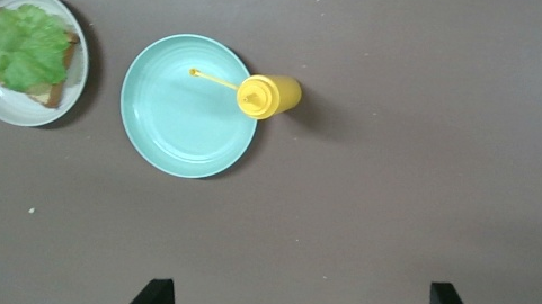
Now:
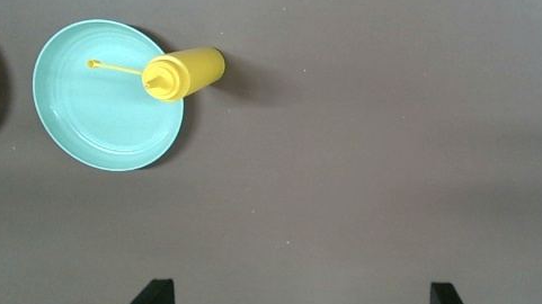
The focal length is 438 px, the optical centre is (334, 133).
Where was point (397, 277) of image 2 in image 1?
out of view
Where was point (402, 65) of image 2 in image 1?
[468, 125]
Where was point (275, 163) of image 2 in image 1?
[328, 197]
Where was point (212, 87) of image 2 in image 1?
[285, 114]
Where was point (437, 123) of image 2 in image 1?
[492, 185]
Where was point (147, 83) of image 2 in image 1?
[243, 98]
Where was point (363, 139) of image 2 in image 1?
[418, 188]
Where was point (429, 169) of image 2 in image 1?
[477, 229]
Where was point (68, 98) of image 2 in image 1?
[150, 101]
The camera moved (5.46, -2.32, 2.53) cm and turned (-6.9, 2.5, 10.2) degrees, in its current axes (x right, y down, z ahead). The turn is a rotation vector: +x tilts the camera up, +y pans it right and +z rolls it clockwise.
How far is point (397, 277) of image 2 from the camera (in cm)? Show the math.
In image 1: out of view, so can't triangulate
Depth by eye ≈ 62.7 cm
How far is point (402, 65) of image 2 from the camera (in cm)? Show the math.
In image 1: (468, 125)
Lens distortion: small
Corrected for the turn = (468, 125) rotated by (6.9, -2.5, -10.2) degrees = (441, 51)
Shift in x = 441 − 402 = 39 px
Pixels from centre = 441 − 334 = 107 px
Depth = (focal length × move right − pixels from centre × move ahead) ÷ shift = (438 × 5.46 − 107 × 2.53) ÷ 39 = (2391.48 − 270.71) ÷ 39 = 2120.77 ÷ 39 = 54.4 cm
